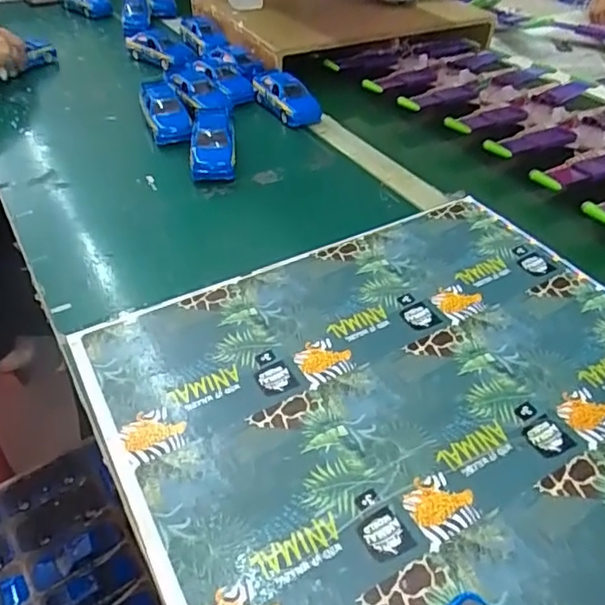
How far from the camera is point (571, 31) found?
1050mm

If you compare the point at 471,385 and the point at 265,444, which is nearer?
the point at 265,444

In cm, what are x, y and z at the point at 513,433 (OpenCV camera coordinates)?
(15.3, 9.5, 42.9)

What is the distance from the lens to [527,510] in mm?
385

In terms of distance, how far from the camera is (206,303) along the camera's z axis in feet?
1.703

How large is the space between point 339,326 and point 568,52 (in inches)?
33.87

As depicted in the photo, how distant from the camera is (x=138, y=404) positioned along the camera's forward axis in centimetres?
43.3

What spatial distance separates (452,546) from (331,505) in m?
0.078

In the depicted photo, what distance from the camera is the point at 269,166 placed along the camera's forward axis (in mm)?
695

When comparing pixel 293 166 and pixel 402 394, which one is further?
pixel 293 166

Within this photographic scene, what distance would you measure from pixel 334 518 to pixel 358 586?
0.042 meters

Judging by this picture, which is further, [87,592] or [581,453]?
[87,592]

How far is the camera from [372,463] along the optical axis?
40.6 cm

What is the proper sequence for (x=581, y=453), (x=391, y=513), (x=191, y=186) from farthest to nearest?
(x=191, y=186)
(x=581, y=453)
(x=391, y=513)

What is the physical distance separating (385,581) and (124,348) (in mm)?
267

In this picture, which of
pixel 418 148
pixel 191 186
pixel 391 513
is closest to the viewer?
pixel 391 513

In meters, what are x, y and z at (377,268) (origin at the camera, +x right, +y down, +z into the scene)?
(0.073, -0.033, 0.562)

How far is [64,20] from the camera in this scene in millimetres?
1265

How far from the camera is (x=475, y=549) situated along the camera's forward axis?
36.7cm

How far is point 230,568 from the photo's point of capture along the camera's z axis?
0.350 meters

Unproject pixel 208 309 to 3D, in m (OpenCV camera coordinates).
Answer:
(-0.086, 0.006, 0.516)

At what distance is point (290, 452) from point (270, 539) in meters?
0.063

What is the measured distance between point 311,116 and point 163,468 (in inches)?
22.03
